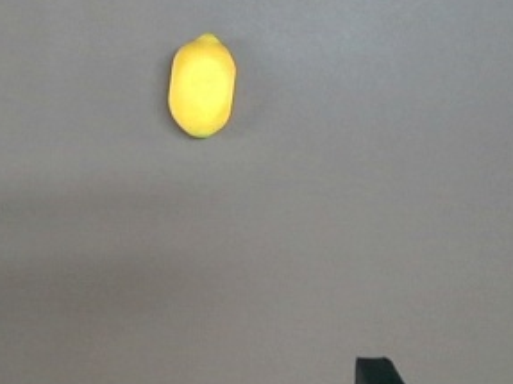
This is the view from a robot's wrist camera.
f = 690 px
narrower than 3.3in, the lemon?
Yes
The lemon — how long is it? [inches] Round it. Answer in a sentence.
The overall length of the lemon works out to 4in.
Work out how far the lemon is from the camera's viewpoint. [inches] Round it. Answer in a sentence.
The depth of the lemon is 23in.
